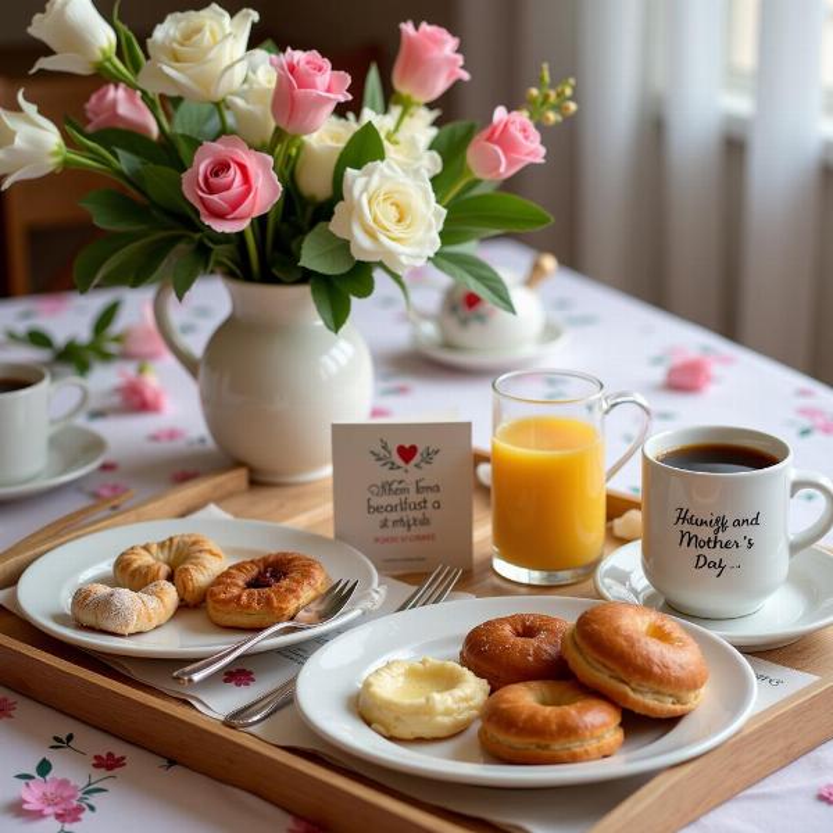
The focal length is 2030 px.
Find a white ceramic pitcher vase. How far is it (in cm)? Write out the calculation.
Location: (274, 378)
Endpoints: (168, 283), (329, 469)
Size in pixels = √((329 − 168)² + (469 − 283)²) = 246 px
Physical size ≈ 18.1 cm
Distance from the camera = focal length × physical size ÷ size in pixels = 2030 × 18.1 ÷ 246 = 149.4 cm
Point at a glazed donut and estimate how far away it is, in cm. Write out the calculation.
Location: (550, 724)
Endpoints: (481, 722), (621, 726)
Size in pixels = √((621 − 481)² + (726 − 722)²) = 140 px
Physical size ≈ 7.5 cm
Distance from the camera = focal length × physical size ÷ size in pixels = 2030 × 7.5 ÷ 140 = 108.8 cm
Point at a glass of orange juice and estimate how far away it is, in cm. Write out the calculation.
Location: (553, 474)
Endpoints: (539, 582), (564, 371)
Size in pixels = √((564 − 539)² + (582 − 371)²) = 212 px
Physical size ≈ 14.0 cm
Distance from the camera = focal length × physical size ÷ size in pixels = 2030 × 14.0 ÷ 212 = 134.1 cm
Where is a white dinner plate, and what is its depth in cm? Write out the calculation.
Location: (463, 750)
Endpoints: (300, 683), (746, 717)
Size in pixels = √((746 − 300)² + (717 − 683)²) = 447 px
Physical size ≈ 24.9 cm
Distance from the camera = focal length × physical size ÷ size in pixels = 2030 × 24.9 ÷ 447 = 113.1 cm
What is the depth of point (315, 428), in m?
1.496
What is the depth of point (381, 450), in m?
1.348
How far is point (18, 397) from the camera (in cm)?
149.9
